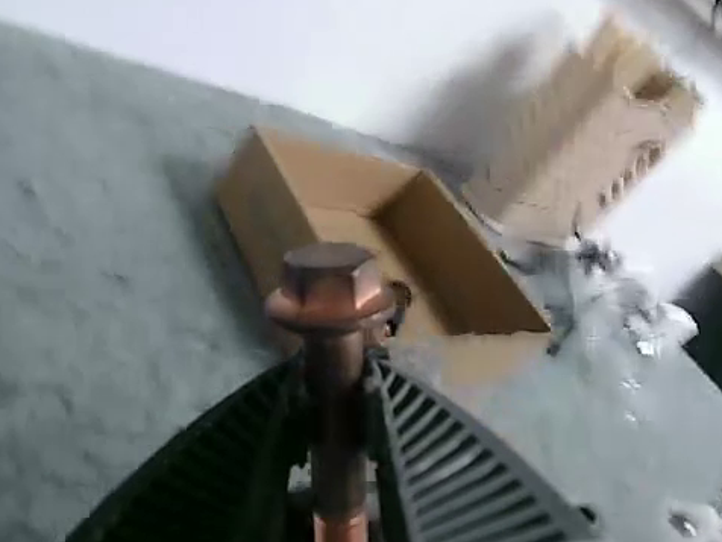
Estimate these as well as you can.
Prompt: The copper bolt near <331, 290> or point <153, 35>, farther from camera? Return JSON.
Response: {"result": "point <153, 35>"}

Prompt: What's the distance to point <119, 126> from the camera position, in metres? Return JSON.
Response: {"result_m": 0.40}

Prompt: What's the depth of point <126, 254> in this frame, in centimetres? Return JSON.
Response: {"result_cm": 32}

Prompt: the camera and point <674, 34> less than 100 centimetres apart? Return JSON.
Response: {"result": true}

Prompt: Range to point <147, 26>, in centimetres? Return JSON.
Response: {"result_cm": 46}

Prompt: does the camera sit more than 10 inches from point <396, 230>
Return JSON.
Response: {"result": true}

